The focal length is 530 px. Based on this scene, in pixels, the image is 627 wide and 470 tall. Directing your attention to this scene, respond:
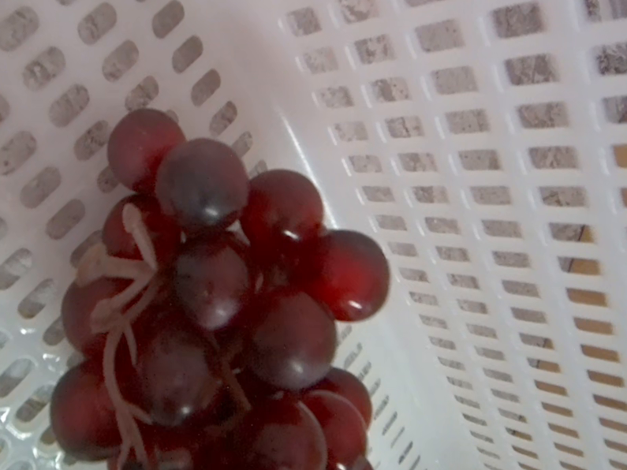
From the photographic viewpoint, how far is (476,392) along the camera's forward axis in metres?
0.213

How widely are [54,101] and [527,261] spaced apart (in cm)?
12.4

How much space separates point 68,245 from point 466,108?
95 mm

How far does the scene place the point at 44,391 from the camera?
0.120 metres

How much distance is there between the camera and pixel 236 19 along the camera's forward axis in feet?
0.433

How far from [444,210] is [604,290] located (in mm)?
38

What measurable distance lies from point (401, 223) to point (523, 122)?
0.047 m

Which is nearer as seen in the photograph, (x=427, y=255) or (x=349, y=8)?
(x=349, y=8)

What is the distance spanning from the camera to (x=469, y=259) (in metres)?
0.167

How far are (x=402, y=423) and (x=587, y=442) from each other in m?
0.055

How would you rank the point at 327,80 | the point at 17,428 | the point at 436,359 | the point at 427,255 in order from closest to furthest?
the point at 17,428 → the point at 327,80 → the point at 427,255 → the point at 436,359

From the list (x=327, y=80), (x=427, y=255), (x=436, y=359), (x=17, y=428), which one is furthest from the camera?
(x=436, y=359)

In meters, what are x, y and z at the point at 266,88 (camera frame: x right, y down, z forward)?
(-0.013, -0.037, 0.144)

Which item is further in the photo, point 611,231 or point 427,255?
point 427,255

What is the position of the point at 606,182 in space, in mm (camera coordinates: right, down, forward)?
(57, -11, 132)

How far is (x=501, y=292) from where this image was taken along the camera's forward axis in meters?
0.171

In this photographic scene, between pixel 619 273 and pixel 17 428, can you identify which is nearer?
pixel 17 428

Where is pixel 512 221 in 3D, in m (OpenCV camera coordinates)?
(0.046, -0.004, 0.152)

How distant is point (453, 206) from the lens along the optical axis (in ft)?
0.506

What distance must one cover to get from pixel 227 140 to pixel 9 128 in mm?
58

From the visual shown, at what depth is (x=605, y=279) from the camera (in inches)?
5.98

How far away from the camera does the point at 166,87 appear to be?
4.93 inches

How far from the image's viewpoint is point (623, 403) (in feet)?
0.596
